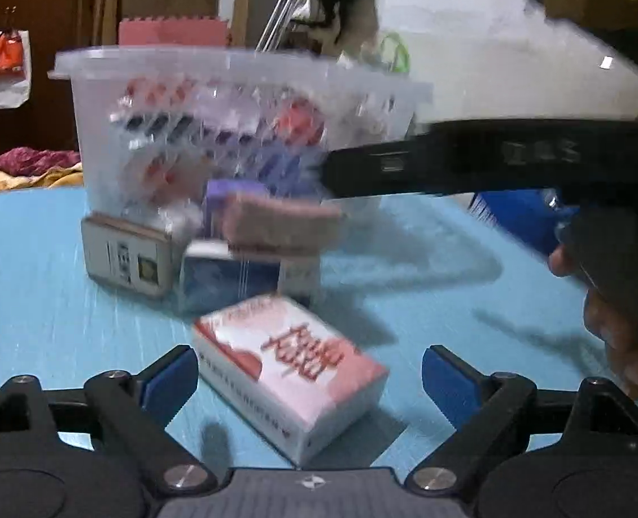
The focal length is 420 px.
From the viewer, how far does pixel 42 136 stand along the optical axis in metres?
1.927

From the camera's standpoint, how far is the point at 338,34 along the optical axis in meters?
1.371

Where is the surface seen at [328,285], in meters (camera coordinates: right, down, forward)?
(0.006, 0.017, 0.264)

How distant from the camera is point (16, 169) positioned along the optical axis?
971 mm

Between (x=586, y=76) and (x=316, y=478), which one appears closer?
(x=316, y=478)

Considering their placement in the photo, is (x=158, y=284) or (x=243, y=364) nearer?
(x=243, y=364)

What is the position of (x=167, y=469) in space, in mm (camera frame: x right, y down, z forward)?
(-25, 35, 61)

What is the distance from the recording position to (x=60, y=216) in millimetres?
288

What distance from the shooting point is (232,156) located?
0.930 ft

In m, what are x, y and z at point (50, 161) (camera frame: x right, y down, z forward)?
(-0.781, -0.284, 1.022)

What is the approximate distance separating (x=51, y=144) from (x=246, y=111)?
2317 mm

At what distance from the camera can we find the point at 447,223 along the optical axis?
15.59 inches

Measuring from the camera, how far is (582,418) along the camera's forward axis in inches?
2.73

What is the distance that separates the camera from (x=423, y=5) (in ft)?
3.243

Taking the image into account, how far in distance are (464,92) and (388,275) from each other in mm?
816

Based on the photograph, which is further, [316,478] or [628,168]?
[628,168]

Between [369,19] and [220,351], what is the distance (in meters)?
1.375

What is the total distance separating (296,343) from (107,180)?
195 millimetres

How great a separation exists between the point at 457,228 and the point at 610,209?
10.60 inches

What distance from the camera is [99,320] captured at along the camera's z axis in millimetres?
196

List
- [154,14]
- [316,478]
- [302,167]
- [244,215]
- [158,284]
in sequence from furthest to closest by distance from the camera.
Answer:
[154,14] → [302,167] → [158,284] → [244,215] → [316,478]

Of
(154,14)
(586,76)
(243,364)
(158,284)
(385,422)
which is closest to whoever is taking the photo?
(243,364)

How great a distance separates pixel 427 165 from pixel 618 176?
0.224 ft
